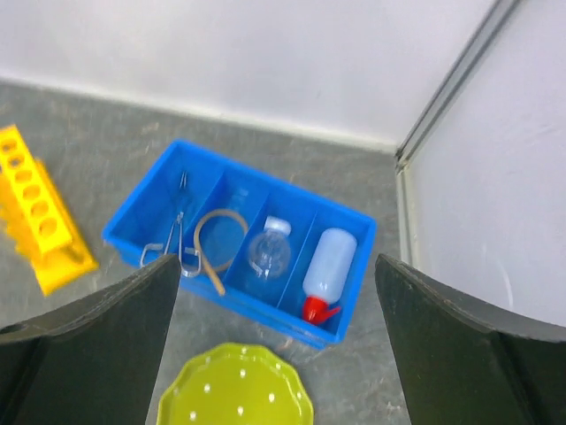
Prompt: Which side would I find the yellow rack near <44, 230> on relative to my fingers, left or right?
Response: Left, that's it.

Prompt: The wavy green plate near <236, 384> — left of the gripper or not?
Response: yes

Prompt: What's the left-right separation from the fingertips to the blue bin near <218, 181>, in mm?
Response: 96 millimeters left to line up with the blue bin near <218, 181>.

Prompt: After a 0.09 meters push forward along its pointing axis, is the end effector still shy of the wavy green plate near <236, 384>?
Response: no

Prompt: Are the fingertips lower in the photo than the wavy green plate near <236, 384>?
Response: No.

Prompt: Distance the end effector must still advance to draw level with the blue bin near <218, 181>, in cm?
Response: Something like 32.0 centimeters.

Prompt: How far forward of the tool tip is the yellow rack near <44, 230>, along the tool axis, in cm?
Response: Approx. 19.5 centimeters.

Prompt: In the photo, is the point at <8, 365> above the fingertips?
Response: No.

